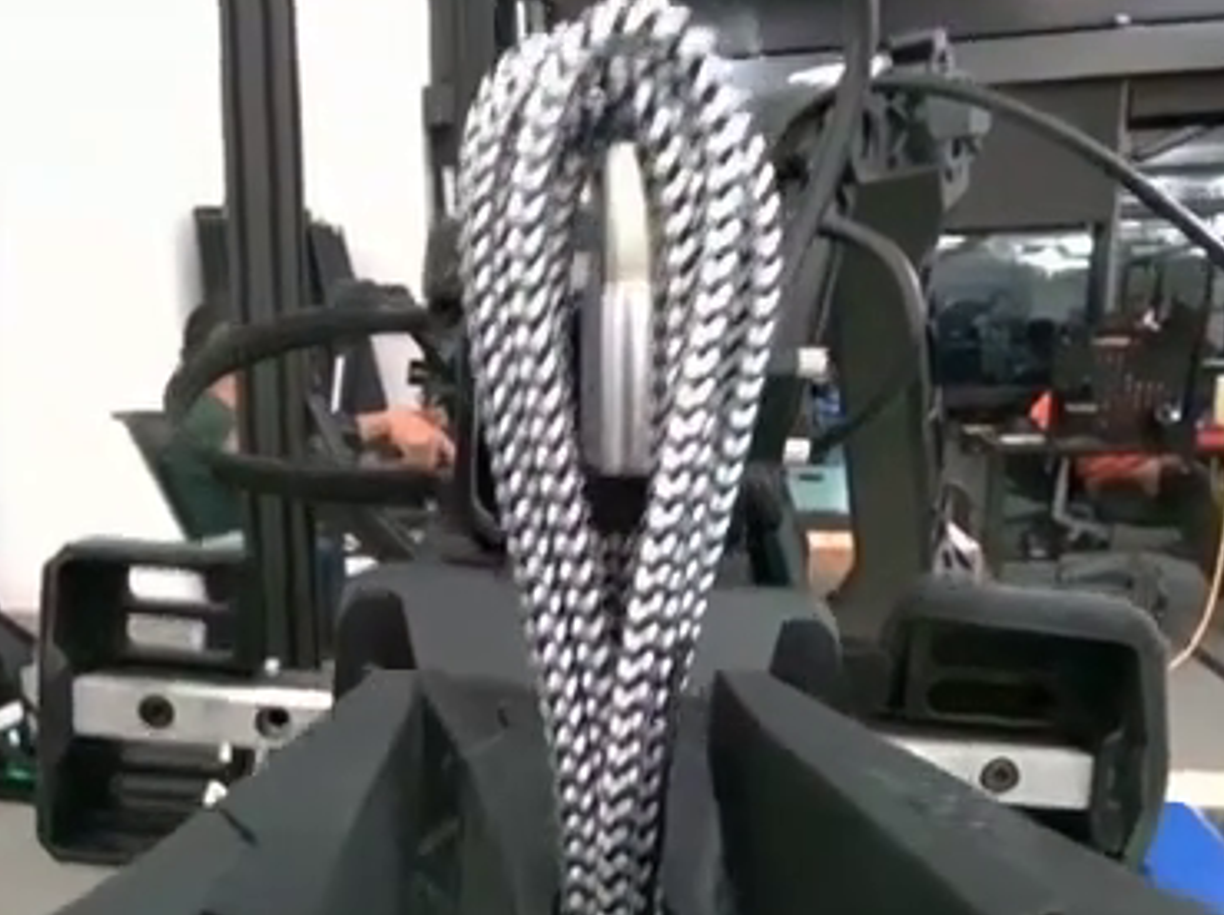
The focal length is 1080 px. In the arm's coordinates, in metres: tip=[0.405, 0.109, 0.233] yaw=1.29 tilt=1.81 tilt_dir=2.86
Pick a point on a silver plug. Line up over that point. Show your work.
Silver plug: pixel (618, 286)
Spot straight below the gripper: (593, 725)
Error right in the image ≈ 0.001 m
Error up in the image ≈ -0.006 m, ignoring height (the point only appears above the landing spot because of the viewpoint)
Image right, in the arm's axes = (cos(yaw), sin(yaw)) = (cos(1.29), sin(1.29)) = (0.277, 0.961)
Image up, in the arm's axes = (-sin(yaw), cos(yaw)) = (-0.961, 0.277)
Move = error right × image right + error up × image up = 0.001 × (0.277, 0.961) + (-0.006) × (-0.961, 0.277) = (0.006, -0.001) m
Goal = tip + move = (0.405, 0.109) + (0.006, -0.001) = (0.411, 0.108) m
Length of the move = √(0.006² + (-0.001)²) = 0.006 m
Lined up before the move (within 0.02 m)? 0.006 < 0.02, so yes
